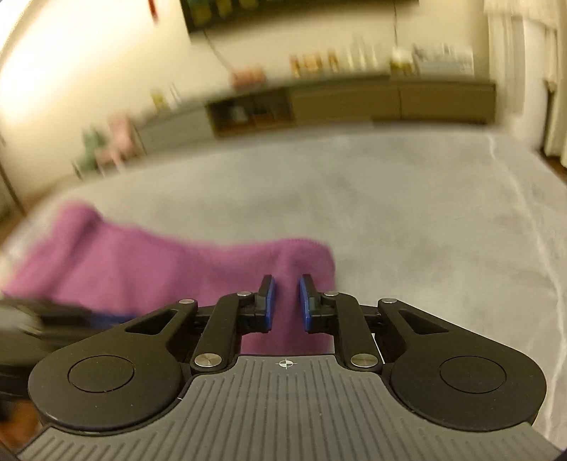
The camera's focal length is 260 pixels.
Given point column 225, row 139 and point column 506, row 250, return the one farther from the camera. Answer in a sentence.
=> Of point column 225, row 139 and point column 506, row 250, the one farther from the camera is point column 225, row 139.
Distance, point column 225, row 139 to point column 506, row 250? Answer in a sentence.
=> The segment joining point column 225, row 139 and point column 506, row 250 has a length of 4.8 feet.
Q: distance between point column 168, row 105 and point column 332, row 49? Answer in a sentence.
=> From point column 168, row 105 to point column 332, row 49 it is 4.0 feet.
Point column 256, row 123 is how far from the camera? Answer in a sentence.
=> The camera depth at point column 256, row 123 is 4.7 feet.
Tell me if point column 377, row 75 is farther away than point column 168, row 105.
=> No
What's the z-distance of point column 199, row 74 from the camera? Answer in a sentence.
=> The camera sees point column 199, row 74 at a depth of 4.9 feet.
